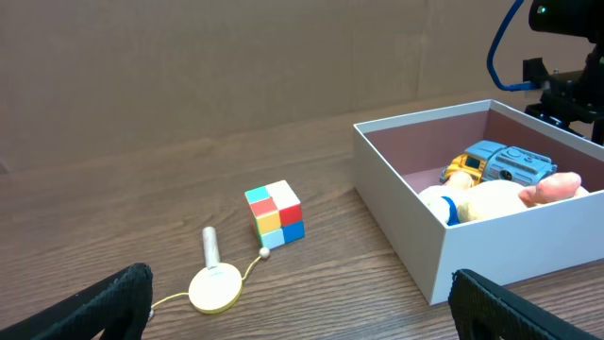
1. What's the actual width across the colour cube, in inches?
2.0 in
